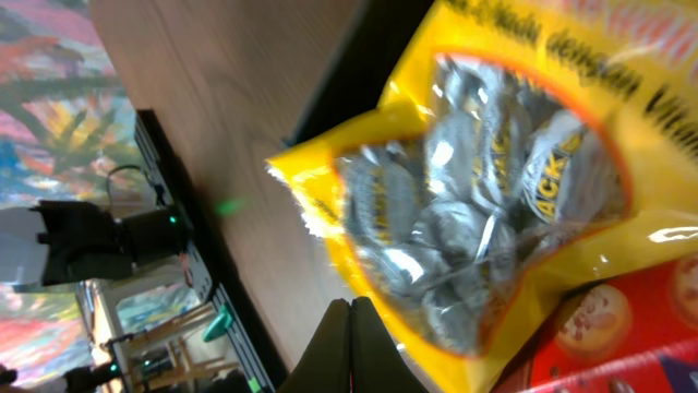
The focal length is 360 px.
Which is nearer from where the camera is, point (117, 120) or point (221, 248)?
point (221, 248)

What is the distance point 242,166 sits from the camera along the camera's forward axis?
359 mm

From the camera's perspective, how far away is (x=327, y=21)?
0.24 metres

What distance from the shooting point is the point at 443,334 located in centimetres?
10.5

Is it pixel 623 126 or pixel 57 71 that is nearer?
pixel 623 126

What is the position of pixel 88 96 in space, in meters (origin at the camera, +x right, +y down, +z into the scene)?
(-0.811, -0.310, 1.107)

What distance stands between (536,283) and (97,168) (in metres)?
1.62

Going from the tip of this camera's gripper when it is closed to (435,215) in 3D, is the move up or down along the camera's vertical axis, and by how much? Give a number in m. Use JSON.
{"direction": "up", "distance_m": 0.029}

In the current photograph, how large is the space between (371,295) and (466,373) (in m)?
0.04

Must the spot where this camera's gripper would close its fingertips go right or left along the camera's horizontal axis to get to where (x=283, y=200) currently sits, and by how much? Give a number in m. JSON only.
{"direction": "left", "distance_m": 0.056}

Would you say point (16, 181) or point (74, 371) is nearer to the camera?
point (74, 371)

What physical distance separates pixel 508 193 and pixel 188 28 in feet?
1.34

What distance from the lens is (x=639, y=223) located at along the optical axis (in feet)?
0.24

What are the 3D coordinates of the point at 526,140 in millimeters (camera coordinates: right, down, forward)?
(44, -13, 85)

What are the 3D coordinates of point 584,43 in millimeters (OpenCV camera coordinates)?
(49, -31, 72)

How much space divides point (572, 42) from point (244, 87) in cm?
29.6

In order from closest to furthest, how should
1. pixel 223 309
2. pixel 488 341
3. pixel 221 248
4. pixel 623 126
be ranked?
pixel 623 126 → pixel 488 341 → pixel 223 309 → pixel 221 248

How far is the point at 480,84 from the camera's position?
9.2cm

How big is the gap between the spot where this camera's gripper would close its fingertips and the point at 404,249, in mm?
31

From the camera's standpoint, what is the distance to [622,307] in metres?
0.08

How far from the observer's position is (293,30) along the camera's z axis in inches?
10.31

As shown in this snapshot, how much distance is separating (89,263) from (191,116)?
195 mm

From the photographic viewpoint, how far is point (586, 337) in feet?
0.26

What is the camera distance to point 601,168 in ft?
0.25

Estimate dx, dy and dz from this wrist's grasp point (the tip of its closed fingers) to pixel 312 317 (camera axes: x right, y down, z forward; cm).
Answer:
(-3.0, 7.7, 22.8)

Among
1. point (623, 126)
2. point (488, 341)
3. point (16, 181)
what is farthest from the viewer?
point (16, 181)

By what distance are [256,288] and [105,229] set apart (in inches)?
6.95
